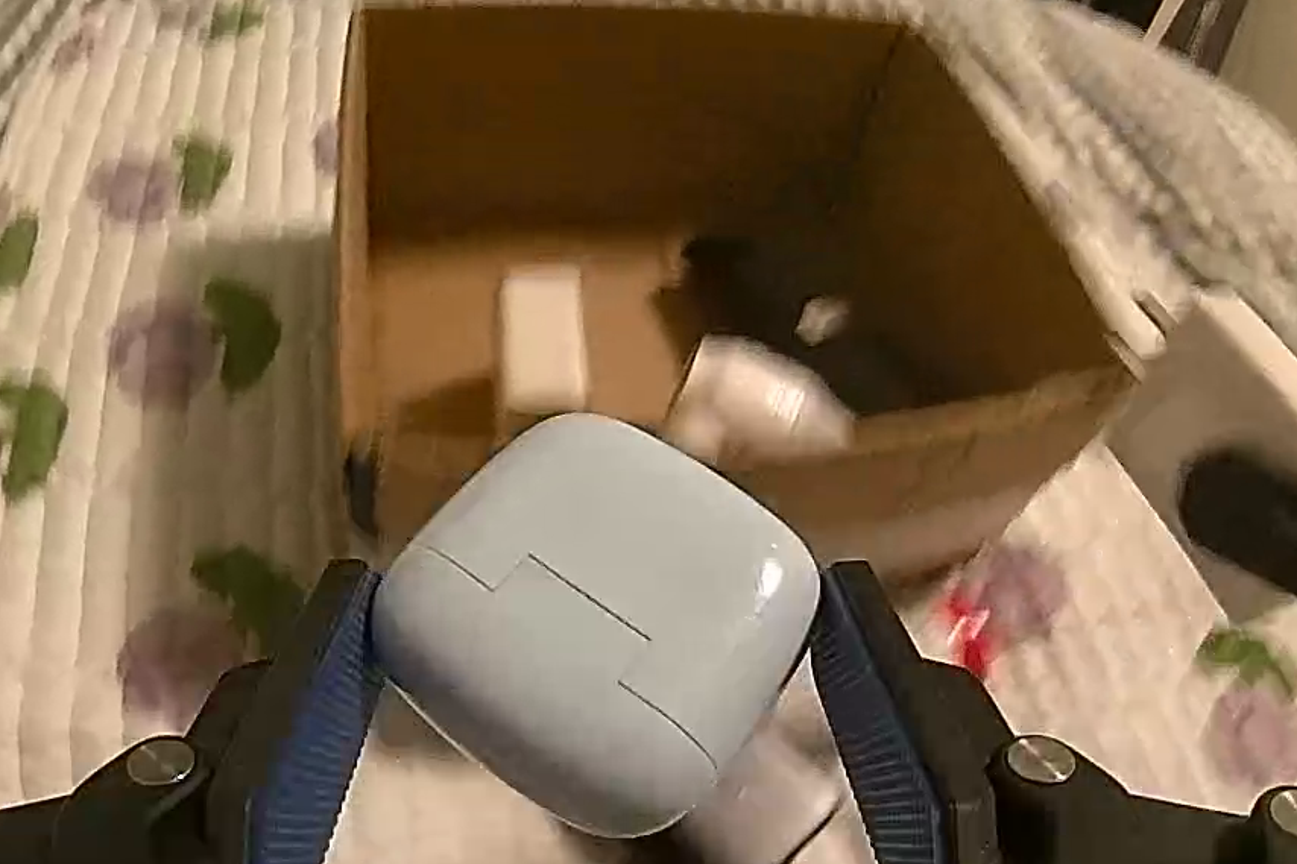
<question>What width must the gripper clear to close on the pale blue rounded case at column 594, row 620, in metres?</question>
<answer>0.05 metres.</answer>
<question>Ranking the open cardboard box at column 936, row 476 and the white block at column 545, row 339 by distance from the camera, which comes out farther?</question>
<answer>The white block.</answer>
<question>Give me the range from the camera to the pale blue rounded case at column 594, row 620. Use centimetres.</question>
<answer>10 centimetres.</answer>
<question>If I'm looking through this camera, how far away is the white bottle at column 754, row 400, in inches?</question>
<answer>11 inches.</answer>
